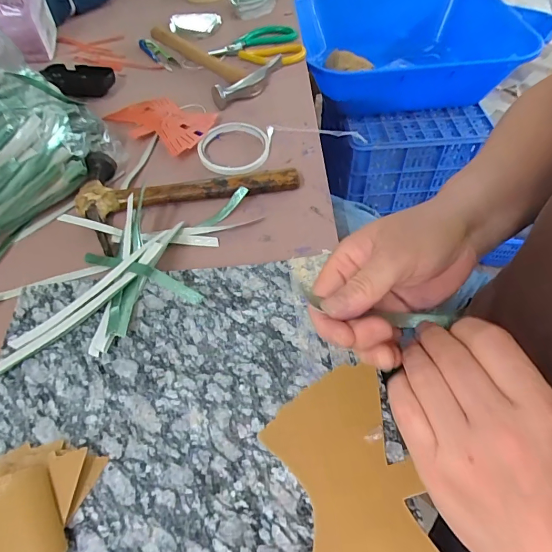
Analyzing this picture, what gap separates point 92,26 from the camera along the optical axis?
70.9 cm

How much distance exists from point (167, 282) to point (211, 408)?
0.110 m

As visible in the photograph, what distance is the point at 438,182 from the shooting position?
1.147 metres

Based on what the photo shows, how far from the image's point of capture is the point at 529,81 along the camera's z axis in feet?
6.175

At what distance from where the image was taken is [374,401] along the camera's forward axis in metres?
0.283

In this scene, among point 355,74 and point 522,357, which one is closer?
point 522,357

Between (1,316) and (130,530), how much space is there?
0.226 metres

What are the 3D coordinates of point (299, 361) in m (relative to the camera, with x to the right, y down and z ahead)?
(0.019, 0.067, 0.305)

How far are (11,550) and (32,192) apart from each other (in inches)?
12.48

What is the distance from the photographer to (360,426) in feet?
0.891

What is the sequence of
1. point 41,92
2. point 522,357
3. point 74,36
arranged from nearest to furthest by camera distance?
point 522,357 → point 41,92 → point 74,36

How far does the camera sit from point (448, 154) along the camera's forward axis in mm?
1071

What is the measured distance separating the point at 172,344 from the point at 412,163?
97.9cm

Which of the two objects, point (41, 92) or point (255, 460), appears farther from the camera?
point (41, 92)

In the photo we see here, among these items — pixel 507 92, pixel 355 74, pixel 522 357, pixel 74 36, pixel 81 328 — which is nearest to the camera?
pixel 522 357

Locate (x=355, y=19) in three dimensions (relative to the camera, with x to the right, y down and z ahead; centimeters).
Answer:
(24.7, -79.5, 120.3)

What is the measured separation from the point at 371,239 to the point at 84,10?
804mm

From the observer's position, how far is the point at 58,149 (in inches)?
15.73

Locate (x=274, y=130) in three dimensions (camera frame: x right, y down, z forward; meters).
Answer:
(-0.002, -0.188, 0.501)

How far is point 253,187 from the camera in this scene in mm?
428

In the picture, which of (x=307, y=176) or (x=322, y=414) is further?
(x=307, y=176)

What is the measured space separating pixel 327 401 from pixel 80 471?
0.173m

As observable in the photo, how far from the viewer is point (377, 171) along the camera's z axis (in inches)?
43.31
